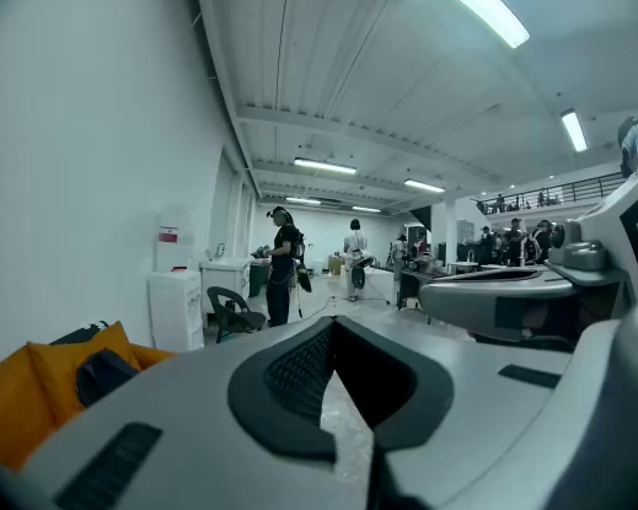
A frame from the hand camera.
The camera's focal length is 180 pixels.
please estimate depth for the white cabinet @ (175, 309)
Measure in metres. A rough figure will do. 1.1
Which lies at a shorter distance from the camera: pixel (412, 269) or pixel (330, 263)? pixel (412, 269)
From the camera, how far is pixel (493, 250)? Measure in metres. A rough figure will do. 4.0
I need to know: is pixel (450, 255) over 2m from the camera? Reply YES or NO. YES
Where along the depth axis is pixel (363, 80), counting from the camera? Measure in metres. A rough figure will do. 1.6
